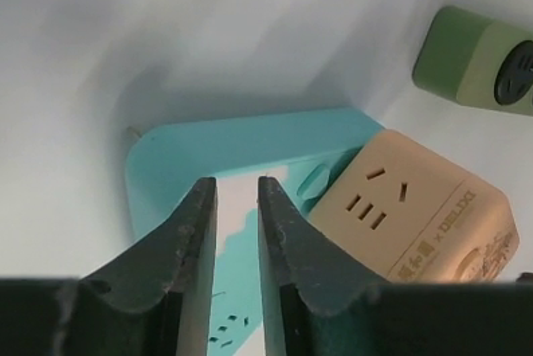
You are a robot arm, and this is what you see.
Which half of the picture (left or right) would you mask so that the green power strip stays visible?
left
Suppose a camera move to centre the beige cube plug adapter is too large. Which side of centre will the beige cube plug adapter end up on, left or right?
left
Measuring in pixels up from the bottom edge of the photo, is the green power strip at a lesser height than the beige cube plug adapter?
no
